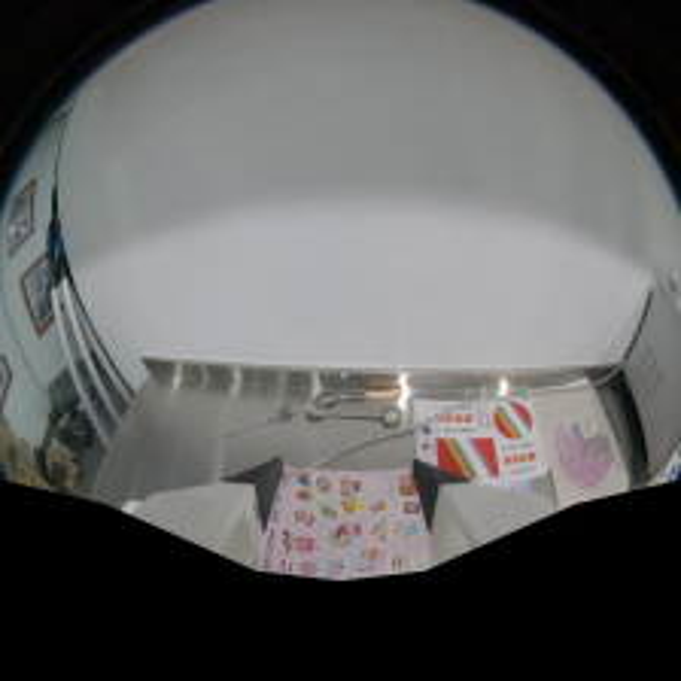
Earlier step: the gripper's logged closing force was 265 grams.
Input: Tell me how far it is between the plain grey wall at x=351, y=229 and point x=466, y=165.
Output: Estimated: 16.1 centimeters.
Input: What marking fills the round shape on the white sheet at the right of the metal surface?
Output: coloured stripes
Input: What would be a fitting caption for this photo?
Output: Gripper over a metal worktop with printed sheets
Input: I want to know how far the white card at x=481, y=439 is from the camera.
Output: About 34.7 centimeters from the camera.
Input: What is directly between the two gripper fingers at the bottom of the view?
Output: a pink sheet with colourful pictures
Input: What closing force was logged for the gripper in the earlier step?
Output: 265 grams
Input: Need depth of point x=150, y=484 from the camera.
Output: Its depth is about 30.0 centimeters.
